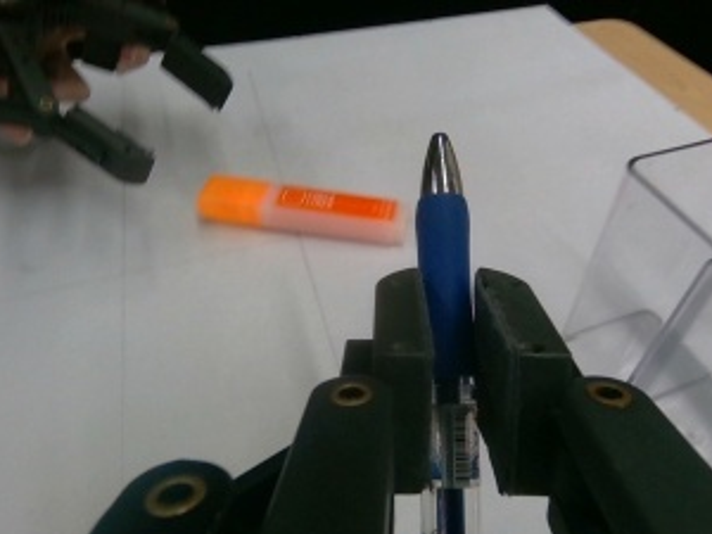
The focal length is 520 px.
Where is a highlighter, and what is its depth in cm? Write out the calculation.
Position in the image: (250, 202)
Opposite edges: (201, 195), (405, 224)
Span in pixels = sqrt((405 - 201)^2 + (224 - 195)^2) = 206 px
True span: about 11.3 cm
Depth = focal length * true span / span in pixels = 520 * 11.3 / 206 = 28.5 cm
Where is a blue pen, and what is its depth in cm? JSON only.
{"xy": [449, 525], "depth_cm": 8.7}
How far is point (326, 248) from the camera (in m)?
0.281
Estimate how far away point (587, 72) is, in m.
0.419
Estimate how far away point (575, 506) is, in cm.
6.8
